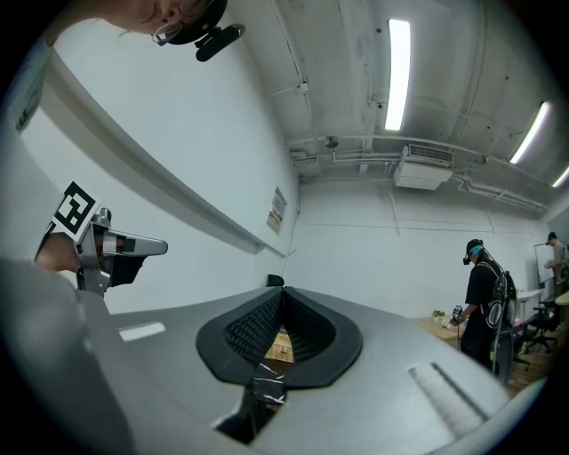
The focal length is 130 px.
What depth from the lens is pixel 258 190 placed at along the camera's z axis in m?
1.314

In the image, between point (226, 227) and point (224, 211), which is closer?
point (224, 211)

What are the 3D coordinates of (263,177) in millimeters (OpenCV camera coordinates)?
(-243, -486, 1399)

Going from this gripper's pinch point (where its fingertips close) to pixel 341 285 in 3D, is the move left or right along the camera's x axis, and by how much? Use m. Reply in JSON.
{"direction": "right", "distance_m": 0.808}

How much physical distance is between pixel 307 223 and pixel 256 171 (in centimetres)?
138.5

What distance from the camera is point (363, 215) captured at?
2088 millimetres

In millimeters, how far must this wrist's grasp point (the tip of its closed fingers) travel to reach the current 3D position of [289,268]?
2107

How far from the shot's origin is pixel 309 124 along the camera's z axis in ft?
5.458

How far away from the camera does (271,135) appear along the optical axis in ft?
4.894

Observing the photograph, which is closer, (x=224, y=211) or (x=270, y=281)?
(x=224, y=211)

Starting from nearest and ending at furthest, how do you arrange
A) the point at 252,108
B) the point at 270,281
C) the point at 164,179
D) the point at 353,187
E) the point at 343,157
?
the point at 164,179 < the point at 252,108 < the point at 270,281 < the point at 343,157 < the point at 353,187

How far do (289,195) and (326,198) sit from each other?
785 mm

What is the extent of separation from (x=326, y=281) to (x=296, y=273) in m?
0.481

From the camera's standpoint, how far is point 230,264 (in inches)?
46.94

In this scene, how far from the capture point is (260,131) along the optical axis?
1.271 m

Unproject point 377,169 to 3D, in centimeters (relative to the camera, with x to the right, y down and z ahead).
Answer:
(180.0, -104.1, 224.1)

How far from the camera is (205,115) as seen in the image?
662mm

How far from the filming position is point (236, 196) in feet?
3.377

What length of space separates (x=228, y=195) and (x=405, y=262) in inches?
95.18

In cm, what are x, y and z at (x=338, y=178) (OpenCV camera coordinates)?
(100.1, -84.1, 240.2)

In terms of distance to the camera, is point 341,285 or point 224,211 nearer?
point 224,211

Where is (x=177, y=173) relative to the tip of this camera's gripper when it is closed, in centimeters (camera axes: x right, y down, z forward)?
(-57.0, -31.0, 46.7)

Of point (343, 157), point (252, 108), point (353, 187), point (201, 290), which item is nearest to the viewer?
point (201, 290)

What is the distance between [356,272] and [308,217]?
1225 millimetres

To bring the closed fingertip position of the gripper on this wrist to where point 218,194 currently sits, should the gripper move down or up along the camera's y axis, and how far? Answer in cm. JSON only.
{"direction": "up", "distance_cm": 24.6}

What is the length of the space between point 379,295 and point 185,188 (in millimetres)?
2397

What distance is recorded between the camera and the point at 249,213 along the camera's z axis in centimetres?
120.5
